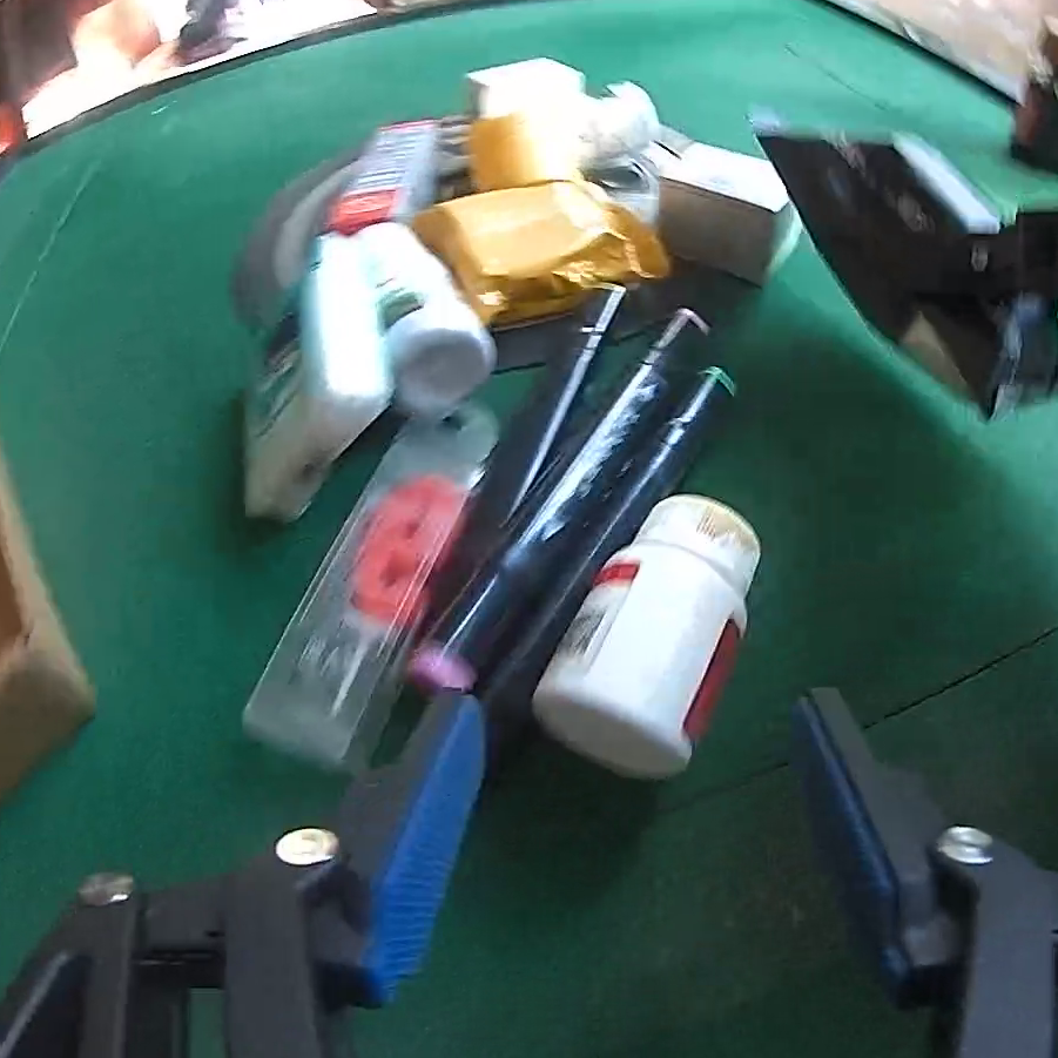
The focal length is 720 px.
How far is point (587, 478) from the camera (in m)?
0.18
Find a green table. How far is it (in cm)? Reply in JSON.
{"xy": [991, 644], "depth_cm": 17.7}
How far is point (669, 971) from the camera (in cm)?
13.3
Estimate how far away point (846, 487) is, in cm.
20.8
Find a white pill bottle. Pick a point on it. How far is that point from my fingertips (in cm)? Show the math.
Where the fingertips would meet: at (635, 703), depth ≈ 13.1 cm
White pill bottle: at (651, 638), depth ≈ 13.7 cm
Forward = object depth - fingertip depth = 13.7 - 13.1 = 0.6 cm
Right of the fingertips ≈ 0.3 cm
Down from the fingertips ≈ -1.1 cm
Total distance = √(forward² + right² + down²) = √(0.6² + 0.3² + (-1.1)²) = 1.3 cm
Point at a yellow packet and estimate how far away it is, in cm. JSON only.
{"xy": [541, 244], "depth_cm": 23.4}
